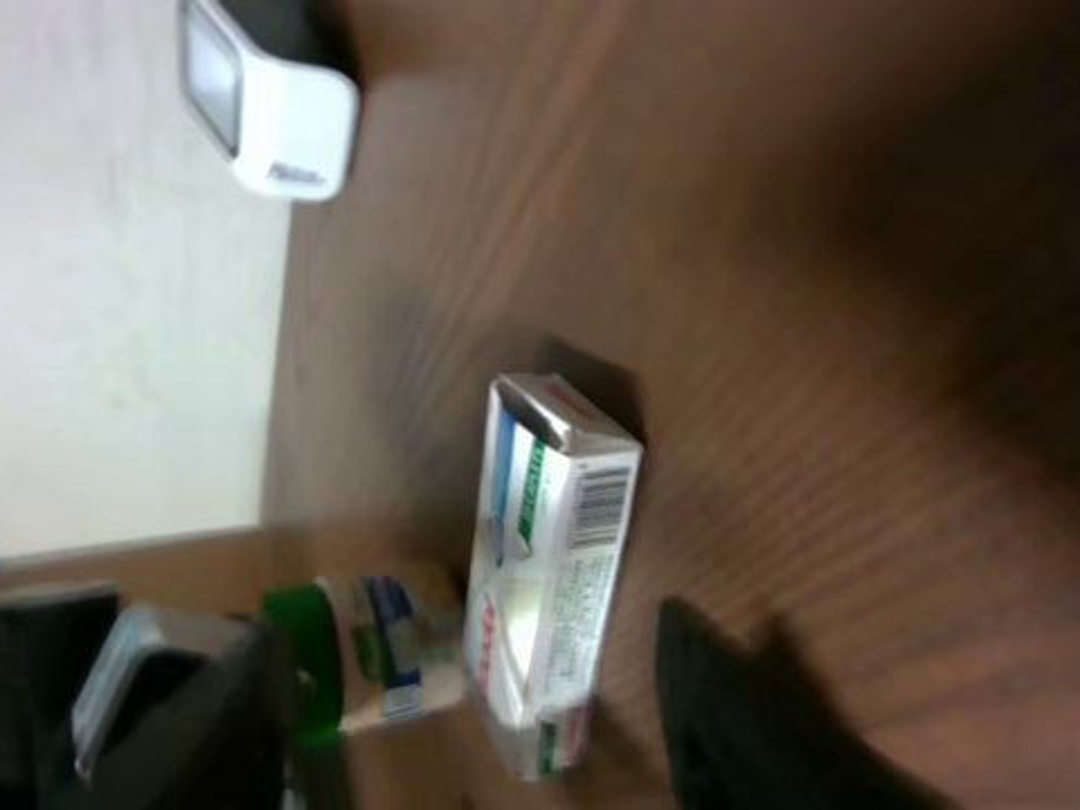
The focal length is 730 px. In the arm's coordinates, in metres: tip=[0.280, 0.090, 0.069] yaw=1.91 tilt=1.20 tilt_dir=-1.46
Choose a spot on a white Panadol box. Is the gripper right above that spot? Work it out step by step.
White Panadol box: at (563, 457)
Going straight down, the gripper lands at: (916, 566)
Error right in the image ≈ -0.080 m
Error up in the image ≈ -0.001 m
Image right, in the arm's axes = (cos(yaw), sin(yaw)) = (cos(1.91), sin(1.91)) = (-0.333, 0.943)
Image up, in the arm's axes = (-sin(yaw), cos(yaw)) = (-0.943, -0.333)
Move = error right × image right + error up × image up = -0.080 × (-0.333, 0.943) + (-0.001) × (-0.943, -0.333) = (0.028, -0.075) m
Target = tip + move = (0.280, 0.090) + (0.028, -0.075) = (0.308, 0.015) m
Distance to move = √(0.028² + (-0.075)²) = 0.080 m
Lined up (within 0.02 m)? 0.080 ≥ 0.02, so no
